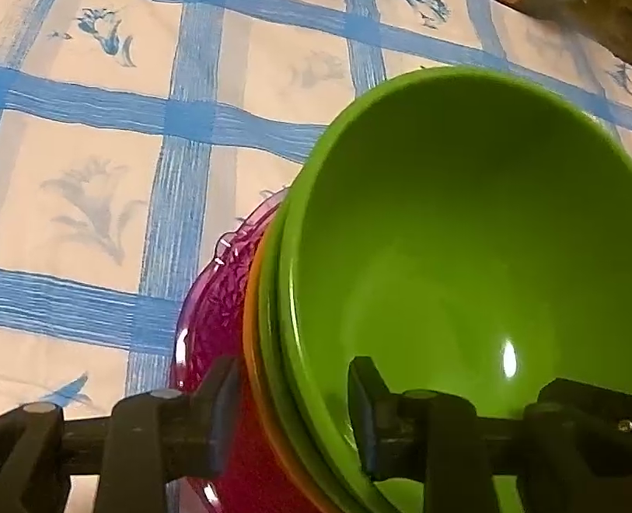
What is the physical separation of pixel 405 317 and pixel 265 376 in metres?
0.079

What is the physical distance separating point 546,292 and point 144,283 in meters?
0.169

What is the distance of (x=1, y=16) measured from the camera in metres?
0.293

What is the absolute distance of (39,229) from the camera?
0.244 meters

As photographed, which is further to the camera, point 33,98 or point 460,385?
point 33,98

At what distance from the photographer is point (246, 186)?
0.960ft

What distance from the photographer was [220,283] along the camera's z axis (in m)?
0.218

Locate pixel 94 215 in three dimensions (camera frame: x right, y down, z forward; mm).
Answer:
(-104, -19, 257)

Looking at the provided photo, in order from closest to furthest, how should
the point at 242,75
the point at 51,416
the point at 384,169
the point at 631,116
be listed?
the point at 51,416
the point at 384,169
the point at 242,75
the point at 631,116

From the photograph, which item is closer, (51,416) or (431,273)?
(51,416)

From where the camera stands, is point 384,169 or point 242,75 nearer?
point 384,169

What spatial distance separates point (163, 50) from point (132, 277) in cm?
14.8

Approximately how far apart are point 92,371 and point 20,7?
9.17 inches

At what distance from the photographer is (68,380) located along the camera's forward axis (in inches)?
8.66

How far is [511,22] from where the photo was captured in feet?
1.517

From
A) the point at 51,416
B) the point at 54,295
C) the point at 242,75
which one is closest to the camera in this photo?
the point at 51,416

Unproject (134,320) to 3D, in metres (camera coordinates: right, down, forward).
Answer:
(-0.078, 0.028, 0.242)

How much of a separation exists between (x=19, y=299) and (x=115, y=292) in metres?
0.043

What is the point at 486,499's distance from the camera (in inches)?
2.78

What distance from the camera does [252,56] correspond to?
13.31 inches

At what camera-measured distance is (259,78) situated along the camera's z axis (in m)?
0.331

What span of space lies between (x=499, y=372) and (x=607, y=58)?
1.439 feet

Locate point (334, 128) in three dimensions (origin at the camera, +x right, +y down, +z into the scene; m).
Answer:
(0.005, -0.033, 0.148)
